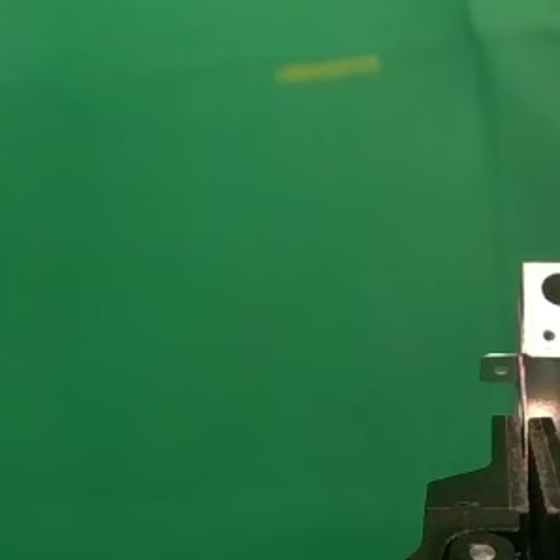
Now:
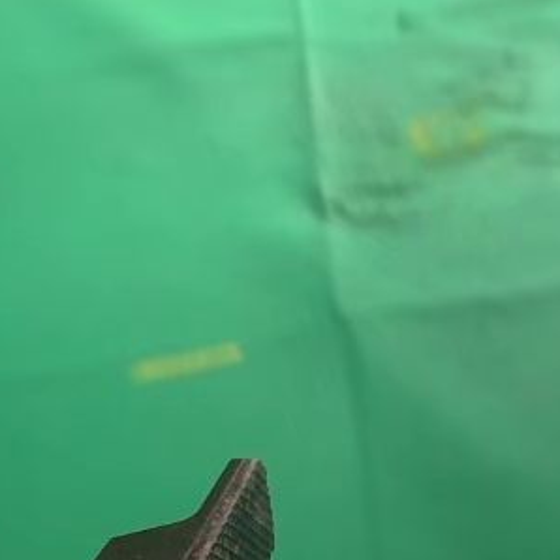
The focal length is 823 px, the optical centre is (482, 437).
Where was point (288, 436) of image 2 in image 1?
[422, 149]
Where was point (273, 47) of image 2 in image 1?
out of view
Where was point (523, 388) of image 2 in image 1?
out of view
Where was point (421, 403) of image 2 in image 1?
[545, 127]
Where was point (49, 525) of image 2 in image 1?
[215, 211]
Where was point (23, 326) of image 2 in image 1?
[173, 18]
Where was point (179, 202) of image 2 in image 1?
out of view
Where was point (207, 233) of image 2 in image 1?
out of view
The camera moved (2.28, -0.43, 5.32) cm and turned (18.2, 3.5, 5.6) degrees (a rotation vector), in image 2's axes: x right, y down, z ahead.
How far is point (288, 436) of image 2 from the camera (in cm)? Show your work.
In image 1: (422, 149)
Lens distortion: small
With the camera's turn undone = (422, 149) rotated by (-18.2, -3.5, -5.6) degrees = (361, 429)
Parallax in x = 361 - 288 = 73 px
Pixels from centre = 361 - 482 = -121 px
Depth = (focal length * move right - pixels from centre * move ahead) / parallax = (823 * 2.28 - (-121) * 5.32) / 73 = (1876.44 - (-643.72)) / 73 = 2520.16 / 73 = 34.5 cm
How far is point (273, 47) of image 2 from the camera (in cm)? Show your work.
In image 1: out of view, so can't triangulate
Estimated depth ~ 50.7 cm
